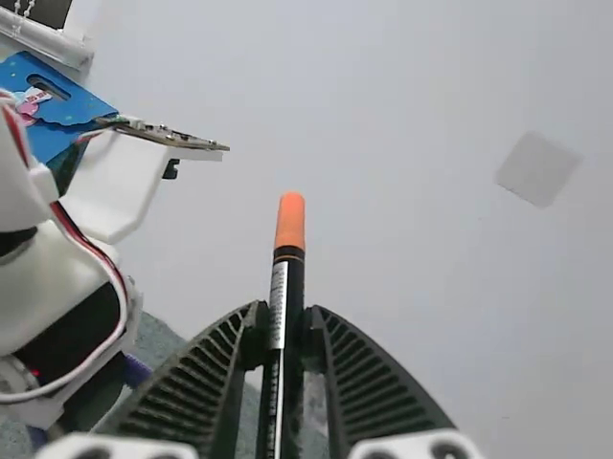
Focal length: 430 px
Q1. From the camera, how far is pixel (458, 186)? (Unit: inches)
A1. 17.2 inches

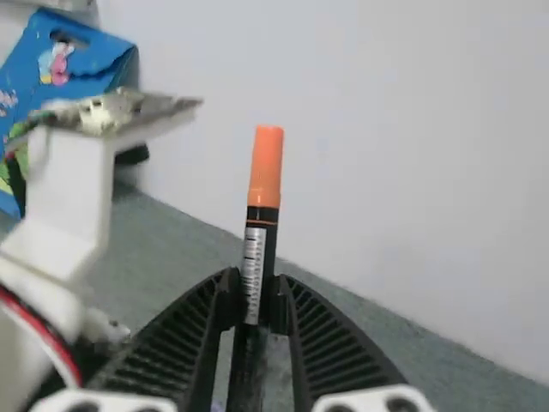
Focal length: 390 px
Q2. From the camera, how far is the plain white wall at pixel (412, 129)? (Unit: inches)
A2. 15.3 inches

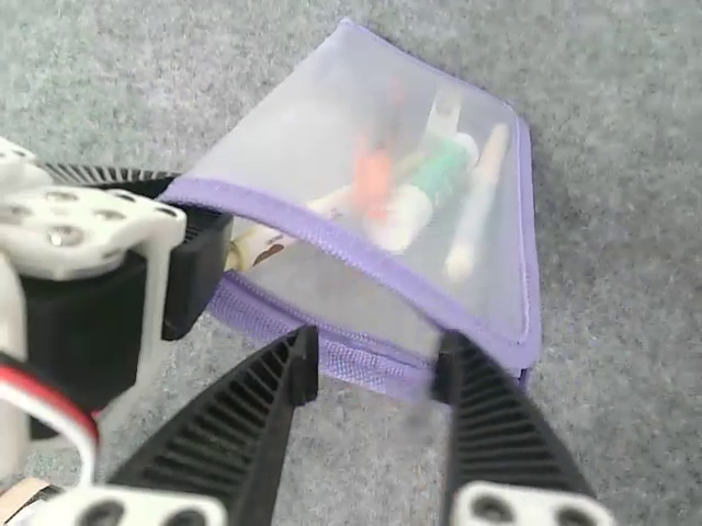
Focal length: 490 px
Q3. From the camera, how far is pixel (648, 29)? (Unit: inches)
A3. 11.2 inches

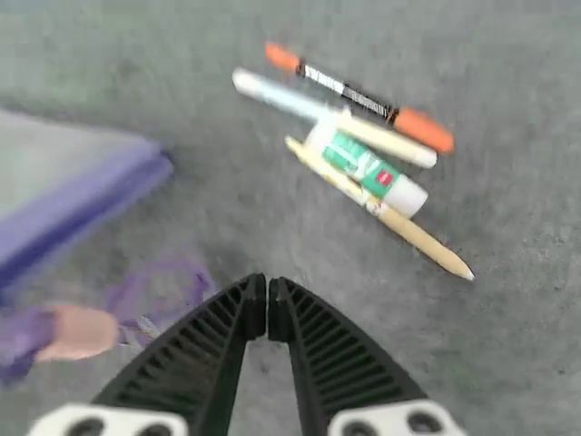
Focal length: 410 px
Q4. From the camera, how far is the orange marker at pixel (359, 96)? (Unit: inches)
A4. 10.6 inches

